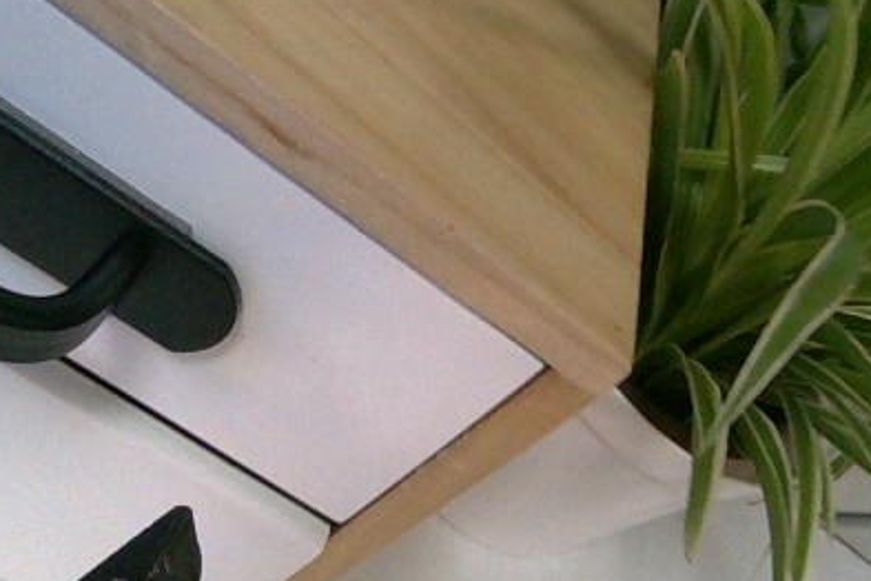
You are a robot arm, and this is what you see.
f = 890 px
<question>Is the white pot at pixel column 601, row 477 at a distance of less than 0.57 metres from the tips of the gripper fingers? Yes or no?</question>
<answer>Yes</answer>
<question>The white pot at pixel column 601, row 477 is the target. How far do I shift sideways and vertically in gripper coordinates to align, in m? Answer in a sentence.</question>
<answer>Move the gripper 0.042 metres to the right and 0.152 metres down.</answer>
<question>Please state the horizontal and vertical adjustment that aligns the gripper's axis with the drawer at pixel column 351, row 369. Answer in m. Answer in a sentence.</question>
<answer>The gripper should go 0.033 metres to the left and 0.028 metres down.</answer>
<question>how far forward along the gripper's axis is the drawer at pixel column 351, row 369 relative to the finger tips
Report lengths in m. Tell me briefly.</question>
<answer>Roughly 0.079 metres ahead of the tips.</answer>
